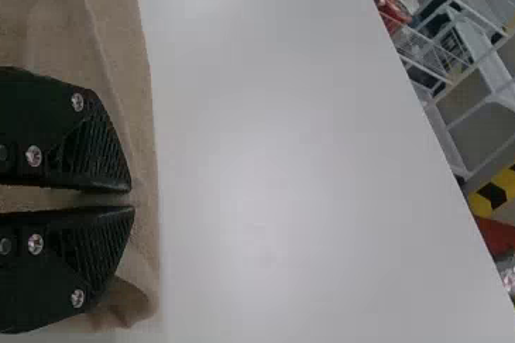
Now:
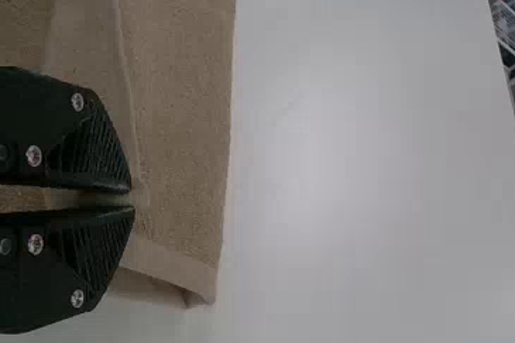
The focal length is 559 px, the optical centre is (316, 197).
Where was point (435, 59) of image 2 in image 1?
[333, 69]
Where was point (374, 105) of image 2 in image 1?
[274, 117]
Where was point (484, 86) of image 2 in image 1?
[389, 89]
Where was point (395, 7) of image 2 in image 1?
[283, 26]
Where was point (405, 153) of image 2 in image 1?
[315, 158]
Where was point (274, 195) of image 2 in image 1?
[175, 214]
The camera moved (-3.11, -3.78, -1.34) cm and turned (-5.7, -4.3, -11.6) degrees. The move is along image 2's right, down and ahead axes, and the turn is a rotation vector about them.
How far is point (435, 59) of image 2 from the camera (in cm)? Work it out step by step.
Same point in image 1: (333, 69)
Lens distortion: small
Corrected for the turn = (333, 69) rotated by (5.7, 4.3, 11.6) degrees = (408, 19)
Parallax in y = 19 - 59 = -40 px
Pixels from centre = 19 - 197 = -178 px
Depth = (focal length × move down - pixels from centre × move ahead) / parallax = (559 × (-3.78) - (-178) × (-1.34)) / (-40) = (-2113.02 - 238.52) / (-40) = -2351.54 / (-40) = 58.8 cm
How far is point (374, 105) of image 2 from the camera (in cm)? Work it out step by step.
Same point in image 1: (274, 117)
Lens distortion: small
Corrected for the turn = (274, 117) rotated by (5.7, 4.3, 11.6) degrees = (338, 57)
Parallax in y = 57 - 105 = -48 px
Pixels from centre = 57 - 197 = -140 px
Depth = (focal length × move down - pixels from centre × move ahead) / parallax = (559 × (-3.78) - (-140) × (-1.34)) / (-48) = (-2113.02 - 187.6) / (-48) = -2300.62 / (-48) = 47.9 cm
